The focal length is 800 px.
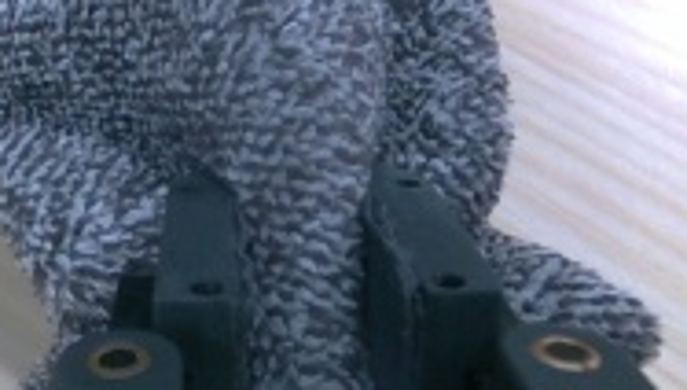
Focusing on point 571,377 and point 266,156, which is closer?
point 571,377

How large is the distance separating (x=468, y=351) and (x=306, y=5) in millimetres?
42

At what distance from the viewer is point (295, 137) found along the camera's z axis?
0.284 ft

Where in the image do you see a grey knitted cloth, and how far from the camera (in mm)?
(126,34), 90 mm

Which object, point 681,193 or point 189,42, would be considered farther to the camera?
point 681,193

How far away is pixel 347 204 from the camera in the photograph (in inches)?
3.43

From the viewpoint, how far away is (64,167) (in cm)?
9.0

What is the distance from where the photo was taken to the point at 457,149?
3.97 inches

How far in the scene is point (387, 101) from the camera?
0.327 ft

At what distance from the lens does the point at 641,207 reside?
18.4 cm

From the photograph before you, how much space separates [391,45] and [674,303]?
10.4 centimetres

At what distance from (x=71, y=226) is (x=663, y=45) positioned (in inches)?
6.39

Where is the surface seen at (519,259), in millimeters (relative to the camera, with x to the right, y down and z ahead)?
(20, 7, 98)

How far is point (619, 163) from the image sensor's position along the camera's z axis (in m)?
0.187

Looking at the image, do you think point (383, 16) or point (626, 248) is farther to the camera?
point (626, 248)

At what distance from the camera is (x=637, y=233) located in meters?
0.181

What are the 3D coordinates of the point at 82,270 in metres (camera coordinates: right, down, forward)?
(-0.029, 0.008, 0.084)
